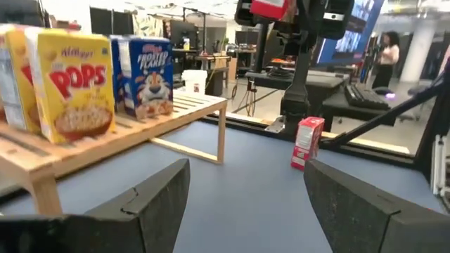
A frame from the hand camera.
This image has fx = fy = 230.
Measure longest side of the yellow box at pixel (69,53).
120 millimeters

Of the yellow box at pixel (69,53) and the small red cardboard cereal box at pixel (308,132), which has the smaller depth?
the yellow box

